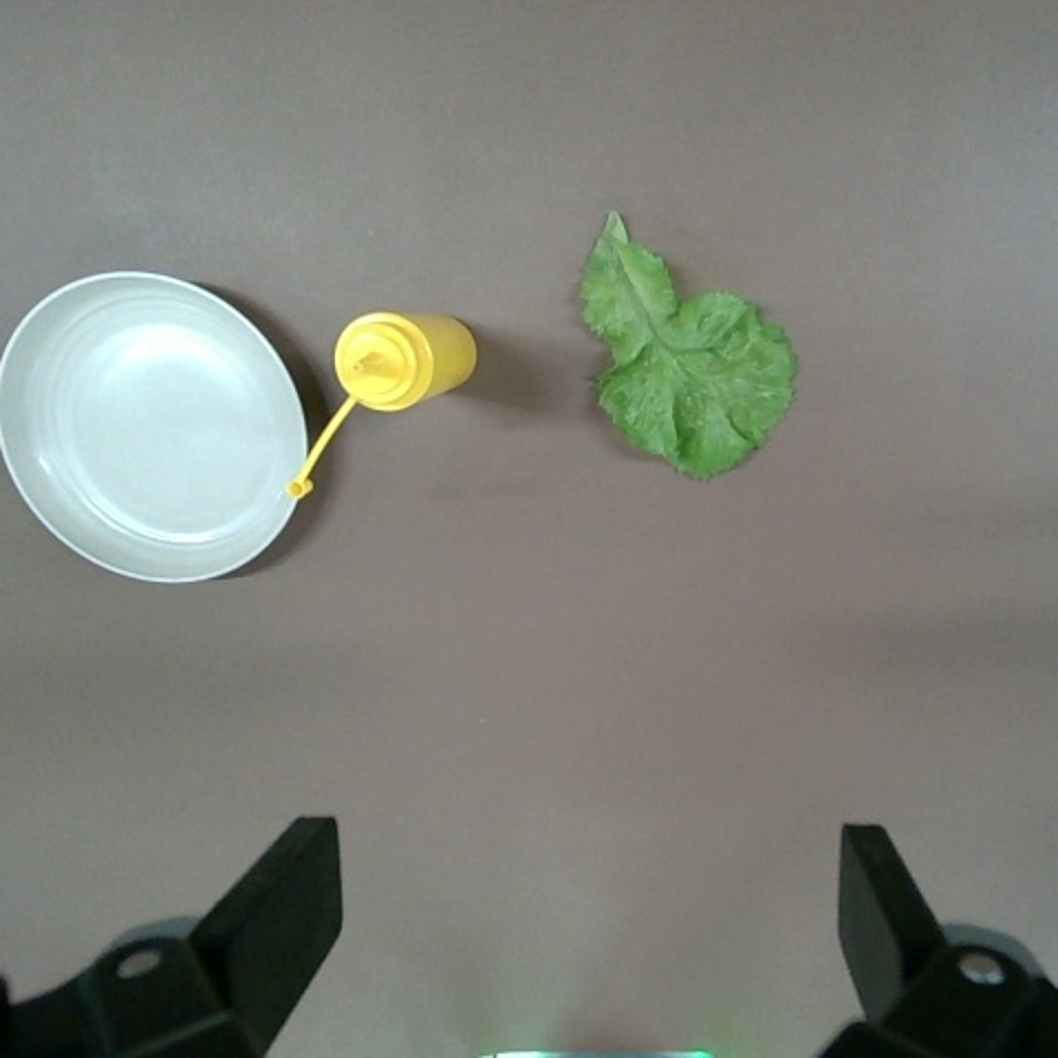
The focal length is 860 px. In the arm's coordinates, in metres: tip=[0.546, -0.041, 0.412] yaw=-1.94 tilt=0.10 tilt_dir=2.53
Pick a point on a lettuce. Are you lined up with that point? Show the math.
Lettuce: at (693, 375)
Going straight down, the gripper lands at: (645, 492)
Error right in the picture ≈ 0.031 m
Error up in the picture ≈ 0.077 m
Picture right, in the arm's axes = (cos(yaw), sin(yaw)) = (cos(-1.94), sin(-1.94)) = (-0.361, -0.933)
Picture up, in the arm's axes = (-sin(yaw), cos(yaw)) = (0.933, -0.361)
Move = error right · picture right + error up · picture up = 0.031 · (-0.361, -0.933) + 0.077 · (0.933, -0.361) = (0.061, -0.057) m
Goal = tip + move = (0.546, -0.041) + (0.061, -0.057) = (0.607, -0.098) m
Length of the move = √(0.061² + (-0.057)²) = 0.083 m
Lined up (within 0.02 m)? 0.083 ≥ 0.02, so no
